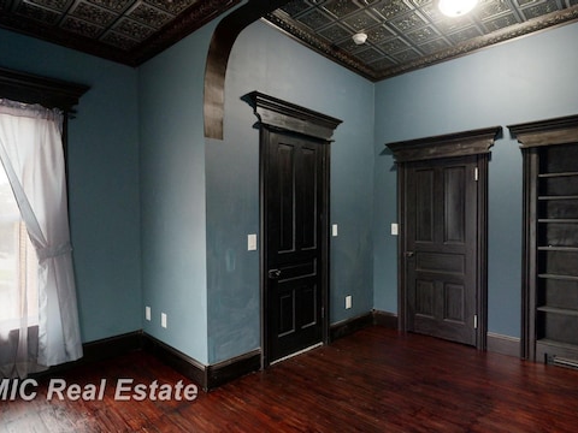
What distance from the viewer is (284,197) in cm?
353

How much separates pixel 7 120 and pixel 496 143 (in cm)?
441

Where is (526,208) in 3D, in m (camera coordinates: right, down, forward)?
(2.30, -0.08, 3.50)

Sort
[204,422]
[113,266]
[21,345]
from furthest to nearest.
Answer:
[113,266]
[21,345]
[204,422]

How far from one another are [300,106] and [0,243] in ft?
9.23

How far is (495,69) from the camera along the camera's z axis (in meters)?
3.69

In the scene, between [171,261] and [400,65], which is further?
[400,65]

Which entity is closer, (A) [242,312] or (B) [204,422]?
(B) [204,422]

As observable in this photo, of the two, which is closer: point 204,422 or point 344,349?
point 204,422

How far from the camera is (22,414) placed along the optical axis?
262 centimetres

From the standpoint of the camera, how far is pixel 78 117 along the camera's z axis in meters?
3.40

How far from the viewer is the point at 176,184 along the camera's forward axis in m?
3.29

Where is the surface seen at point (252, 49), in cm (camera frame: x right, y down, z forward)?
(-32, -148, 327)

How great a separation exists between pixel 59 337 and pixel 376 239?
11.3ft

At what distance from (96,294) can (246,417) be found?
194cm

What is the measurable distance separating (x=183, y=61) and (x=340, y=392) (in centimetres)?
304

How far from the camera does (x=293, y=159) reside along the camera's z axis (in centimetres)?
361

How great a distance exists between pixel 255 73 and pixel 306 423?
2.83m

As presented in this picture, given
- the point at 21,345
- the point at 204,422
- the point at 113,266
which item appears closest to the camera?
the point at 204,422

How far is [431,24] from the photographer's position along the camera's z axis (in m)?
3.41

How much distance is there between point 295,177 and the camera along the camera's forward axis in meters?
3.63

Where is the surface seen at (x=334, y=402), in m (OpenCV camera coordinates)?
(0.34, 1.38, 2.74)

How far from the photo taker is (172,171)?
10.9 ft
